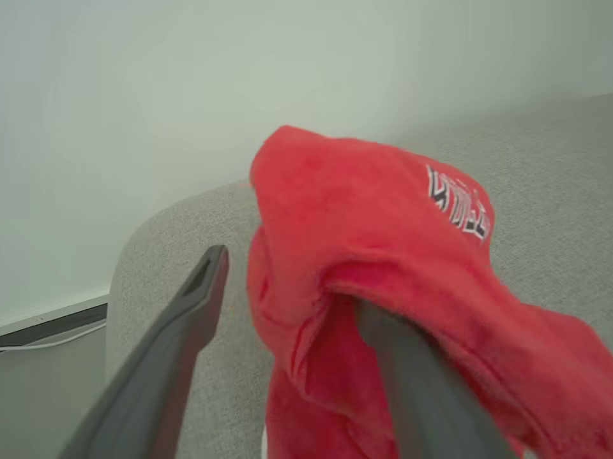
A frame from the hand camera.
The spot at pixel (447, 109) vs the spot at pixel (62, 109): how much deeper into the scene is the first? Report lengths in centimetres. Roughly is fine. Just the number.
23
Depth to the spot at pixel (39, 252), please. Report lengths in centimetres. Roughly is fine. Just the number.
44
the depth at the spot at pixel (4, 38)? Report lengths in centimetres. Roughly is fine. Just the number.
27
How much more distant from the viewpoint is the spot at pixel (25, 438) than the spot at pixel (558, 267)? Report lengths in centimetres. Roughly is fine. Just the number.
13
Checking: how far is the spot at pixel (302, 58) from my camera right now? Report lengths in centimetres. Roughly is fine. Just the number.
41
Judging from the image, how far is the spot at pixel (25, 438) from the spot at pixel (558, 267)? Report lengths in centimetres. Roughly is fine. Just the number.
57
